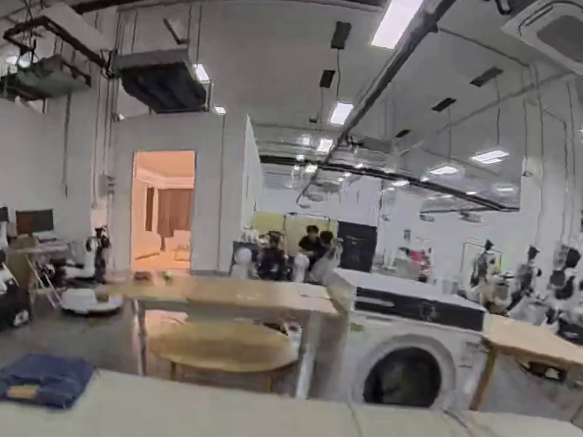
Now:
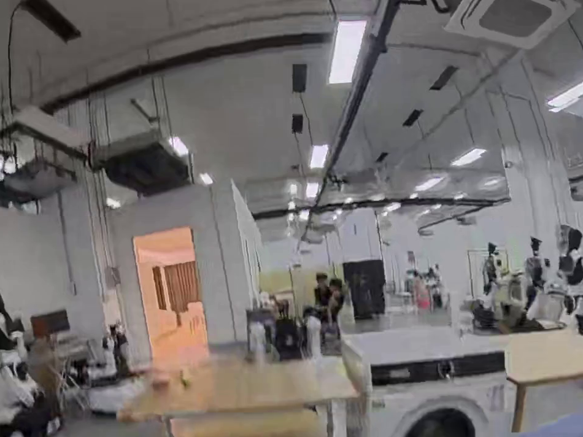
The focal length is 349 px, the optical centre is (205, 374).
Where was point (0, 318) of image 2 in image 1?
out of view
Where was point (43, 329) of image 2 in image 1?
[27, 226]
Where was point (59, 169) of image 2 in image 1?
[75, 70]
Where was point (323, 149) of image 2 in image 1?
[346, 108]
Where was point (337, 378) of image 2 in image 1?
[319, 299]
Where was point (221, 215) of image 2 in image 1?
[229, 146]
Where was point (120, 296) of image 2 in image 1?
[110, 206]
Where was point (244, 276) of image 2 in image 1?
[239, 210]
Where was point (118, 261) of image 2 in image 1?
[115, 172]
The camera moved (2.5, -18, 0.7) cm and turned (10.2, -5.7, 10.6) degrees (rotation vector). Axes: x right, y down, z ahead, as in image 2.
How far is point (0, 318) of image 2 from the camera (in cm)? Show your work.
Same point in image 1: out of view, so can't triangulate
Depth: about 312.3 cm
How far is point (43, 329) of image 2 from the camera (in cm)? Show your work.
Same point in image 1: (27, 226)
Lens distortion: too large to triangulate
Depth: about 480.8 cm
